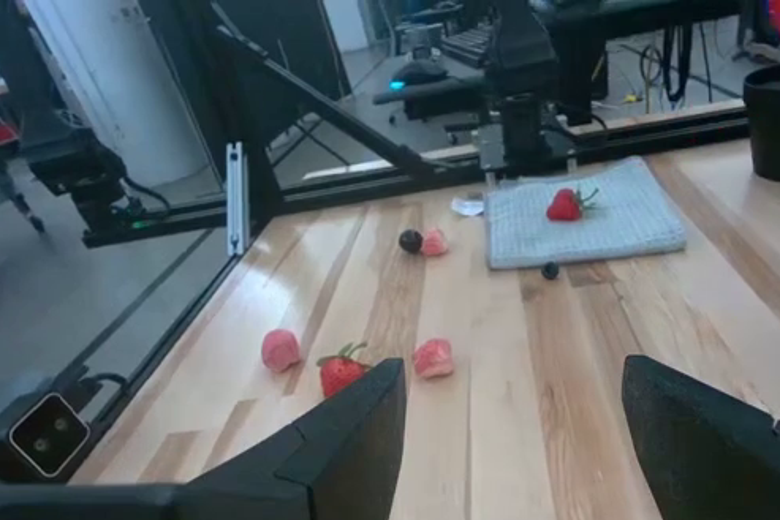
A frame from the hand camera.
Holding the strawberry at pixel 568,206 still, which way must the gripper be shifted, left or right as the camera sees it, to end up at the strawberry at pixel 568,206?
right

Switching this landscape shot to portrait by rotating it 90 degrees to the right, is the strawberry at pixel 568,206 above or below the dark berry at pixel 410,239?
below

